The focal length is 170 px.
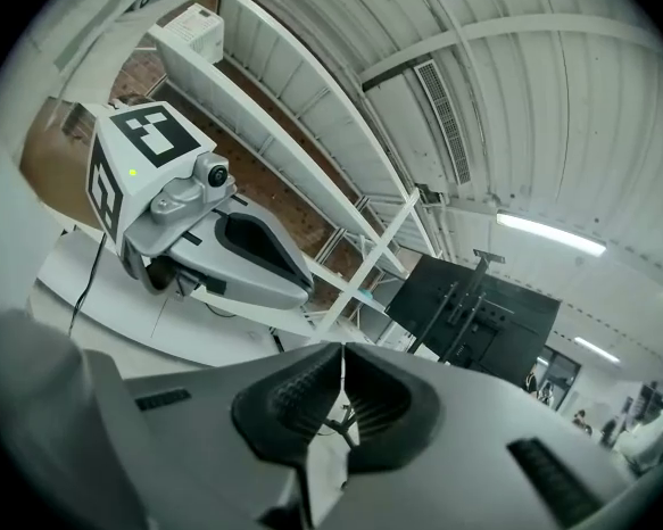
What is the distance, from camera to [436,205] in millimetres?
1926

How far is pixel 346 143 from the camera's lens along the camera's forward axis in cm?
107.9

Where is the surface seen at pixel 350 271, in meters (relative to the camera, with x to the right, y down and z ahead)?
(0.234, 0.077, 2.077)

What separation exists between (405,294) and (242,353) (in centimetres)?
139.3

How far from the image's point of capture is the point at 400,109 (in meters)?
1.13

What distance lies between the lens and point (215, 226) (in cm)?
11.1

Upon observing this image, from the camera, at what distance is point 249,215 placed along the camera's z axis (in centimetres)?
13.5

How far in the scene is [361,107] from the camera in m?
1.31

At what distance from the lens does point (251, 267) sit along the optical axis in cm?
11.4

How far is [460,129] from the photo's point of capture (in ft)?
3.34

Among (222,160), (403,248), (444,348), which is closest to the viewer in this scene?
(222,160)

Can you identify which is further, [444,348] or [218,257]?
[444,348]

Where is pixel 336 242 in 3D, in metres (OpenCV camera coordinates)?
(0.044, -0.221, 1.700)

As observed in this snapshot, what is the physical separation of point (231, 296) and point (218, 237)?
0.04 m

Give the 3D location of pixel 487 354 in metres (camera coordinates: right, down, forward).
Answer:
(0.908, 0.533, 0.725)

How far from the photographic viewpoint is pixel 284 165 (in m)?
1.07

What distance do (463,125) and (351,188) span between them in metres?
1.28

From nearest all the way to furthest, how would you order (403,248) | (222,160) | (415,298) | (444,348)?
(222,160) < (444,348) < (415,298) < (403,248)

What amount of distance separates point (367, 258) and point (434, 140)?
1.33 metres

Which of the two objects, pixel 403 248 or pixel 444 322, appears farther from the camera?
pixel 403 248

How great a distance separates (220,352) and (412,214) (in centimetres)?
177.9

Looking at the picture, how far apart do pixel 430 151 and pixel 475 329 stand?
5.208 feet

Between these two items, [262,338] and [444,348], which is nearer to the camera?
[444,348]
